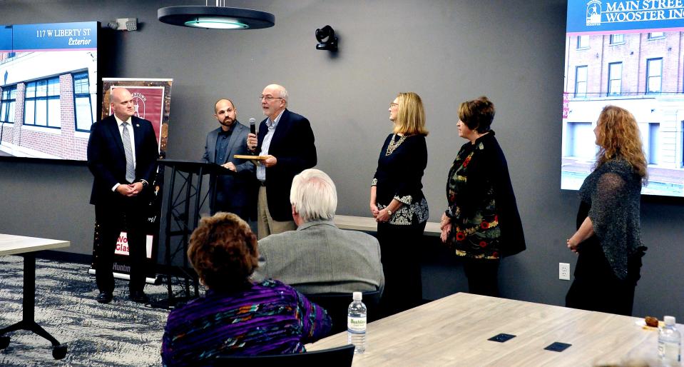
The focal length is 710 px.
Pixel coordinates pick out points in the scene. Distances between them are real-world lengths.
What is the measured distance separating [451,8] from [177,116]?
2.97 metres

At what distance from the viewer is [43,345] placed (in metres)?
4.53

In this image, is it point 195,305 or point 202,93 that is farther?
point 202,93

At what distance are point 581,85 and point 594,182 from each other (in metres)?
1.69

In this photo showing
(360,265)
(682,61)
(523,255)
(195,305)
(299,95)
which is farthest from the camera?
(299,95)

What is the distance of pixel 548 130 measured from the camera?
17.3ft

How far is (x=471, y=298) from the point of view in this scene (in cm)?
297

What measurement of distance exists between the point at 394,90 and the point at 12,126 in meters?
4.40

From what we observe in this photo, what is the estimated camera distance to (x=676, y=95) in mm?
4637

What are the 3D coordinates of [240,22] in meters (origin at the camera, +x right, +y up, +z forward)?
(-0.66, 1.04, 4.64)

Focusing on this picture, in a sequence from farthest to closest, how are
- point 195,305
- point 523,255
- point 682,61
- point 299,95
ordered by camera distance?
point 299,95 → point 523,255 → point 682,61 → point 195,305

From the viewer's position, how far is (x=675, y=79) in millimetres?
4645

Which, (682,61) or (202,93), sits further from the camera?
(202,93)

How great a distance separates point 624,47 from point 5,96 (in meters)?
6.32

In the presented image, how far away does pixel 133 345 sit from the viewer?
4527 mm

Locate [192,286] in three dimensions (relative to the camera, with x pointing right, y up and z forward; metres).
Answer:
(-1.35, -0.94, 6.48)

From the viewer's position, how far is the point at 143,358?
4.23m

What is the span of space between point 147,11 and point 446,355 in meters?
6.00

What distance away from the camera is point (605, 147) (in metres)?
3.51

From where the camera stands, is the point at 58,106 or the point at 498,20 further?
the point at 58,106

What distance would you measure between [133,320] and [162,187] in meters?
1.80

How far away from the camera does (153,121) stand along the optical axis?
22.3 feet

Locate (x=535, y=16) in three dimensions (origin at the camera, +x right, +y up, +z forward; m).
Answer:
(1.44, 1.24, 5.30)
